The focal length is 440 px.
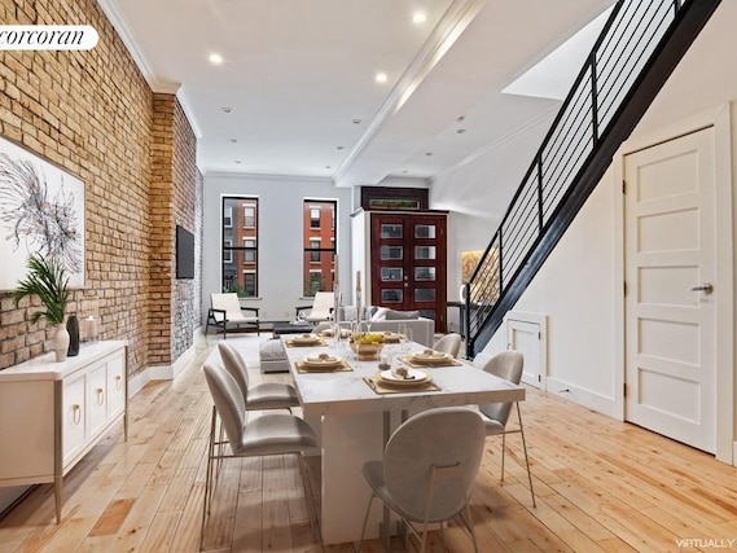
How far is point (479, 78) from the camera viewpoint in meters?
4.37

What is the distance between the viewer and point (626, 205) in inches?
147

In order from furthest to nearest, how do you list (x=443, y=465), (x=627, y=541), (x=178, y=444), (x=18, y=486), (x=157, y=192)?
(x=157, y=192) → (x=178, y=444) → (x=18, y=486) → (x=627, y=541) → (x=443, y=465)

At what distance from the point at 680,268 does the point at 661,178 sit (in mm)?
727

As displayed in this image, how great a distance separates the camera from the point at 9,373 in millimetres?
2213

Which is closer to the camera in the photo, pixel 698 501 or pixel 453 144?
pixel 698 501

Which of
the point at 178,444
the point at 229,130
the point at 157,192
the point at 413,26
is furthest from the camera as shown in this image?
the point at 229,130

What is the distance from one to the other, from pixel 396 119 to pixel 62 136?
372 cm

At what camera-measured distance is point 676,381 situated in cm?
328

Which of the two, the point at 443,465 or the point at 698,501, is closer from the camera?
the point at 443,465

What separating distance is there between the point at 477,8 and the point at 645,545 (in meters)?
3.48

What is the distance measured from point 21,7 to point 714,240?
453 cm

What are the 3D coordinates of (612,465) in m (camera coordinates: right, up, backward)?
(1.60, -1.24, -2.89)

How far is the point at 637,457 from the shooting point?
3.01 metres

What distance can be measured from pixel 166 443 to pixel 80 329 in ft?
3.39

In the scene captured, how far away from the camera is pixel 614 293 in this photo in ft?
12.5

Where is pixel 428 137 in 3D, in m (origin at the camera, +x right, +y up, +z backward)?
(0.85, 1.98, -6.33)

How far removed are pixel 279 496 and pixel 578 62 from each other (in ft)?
17.8

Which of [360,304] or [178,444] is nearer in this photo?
[360,304]

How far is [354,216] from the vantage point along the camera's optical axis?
32.6ft

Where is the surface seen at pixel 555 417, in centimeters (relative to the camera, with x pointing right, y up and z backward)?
(162, -123, -384)

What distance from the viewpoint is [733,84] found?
283 centimetres

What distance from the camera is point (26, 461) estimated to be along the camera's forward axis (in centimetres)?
222
